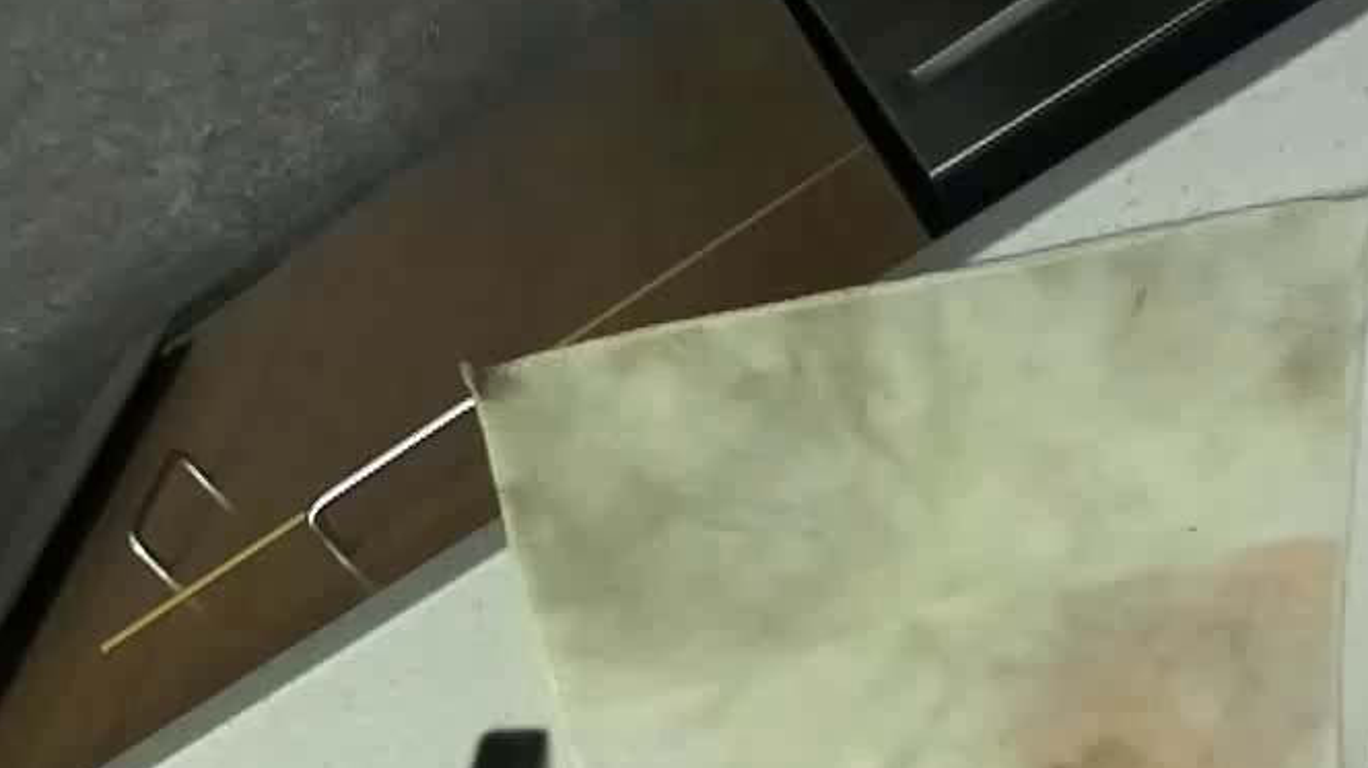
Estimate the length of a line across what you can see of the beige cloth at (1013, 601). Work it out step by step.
Real size ≈ 28.9 cm
Edge pixels: (554, 692), (1342, 536)
Apparent size = √((1342 - 554)² + (692 - 536)²) = 803 px
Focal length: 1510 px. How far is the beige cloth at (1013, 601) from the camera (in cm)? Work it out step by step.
Depth = focal length · real size / apparent size = 1510 · 28.9 / 803 = 54.3 cm
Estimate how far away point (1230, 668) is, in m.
0.569
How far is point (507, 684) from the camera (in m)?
0.559
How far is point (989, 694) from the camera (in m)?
0.570
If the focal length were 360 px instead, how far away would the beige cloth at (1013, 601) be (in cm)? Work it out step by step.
Depth = focal length · real size / apparent size = 360 · 28.9 / 803 = 13.0 cm
